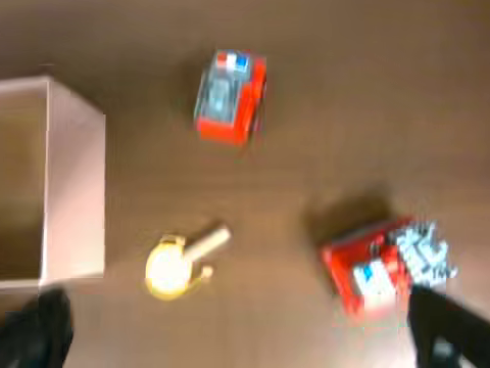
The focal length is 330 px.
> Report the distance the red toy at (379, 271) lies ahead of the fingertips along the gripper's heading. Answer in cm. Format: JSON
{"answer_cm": 14.7}
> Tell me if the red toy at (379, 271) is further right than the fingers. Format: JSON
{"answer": true}
